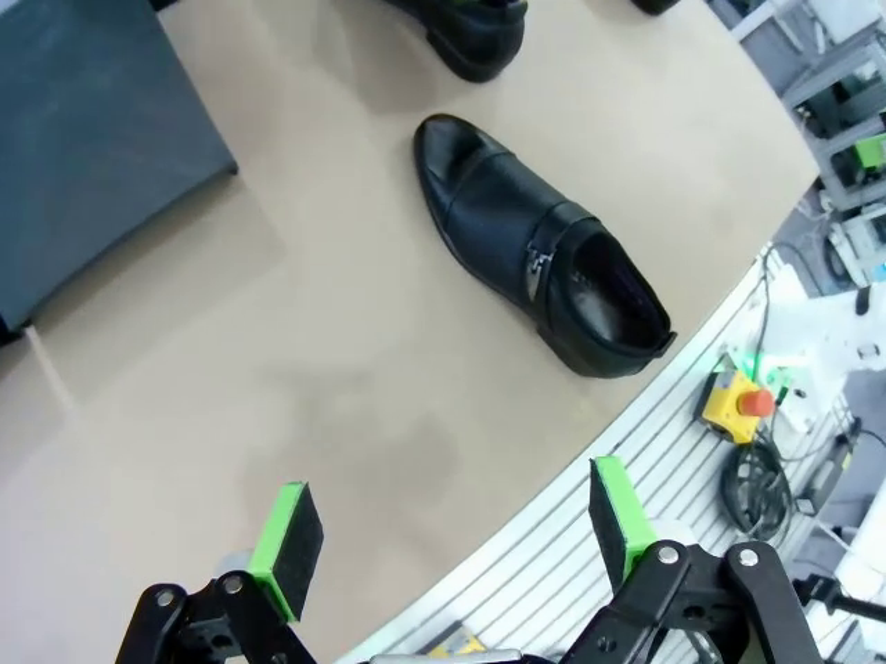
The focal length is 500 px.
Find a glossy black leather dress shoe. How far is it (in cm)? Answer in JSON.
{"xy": [533, 245], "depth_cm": 36.2}
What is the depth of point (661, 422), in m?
0.622
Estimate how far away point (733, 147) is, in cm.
53.9
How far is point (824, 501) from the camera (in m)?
0.652
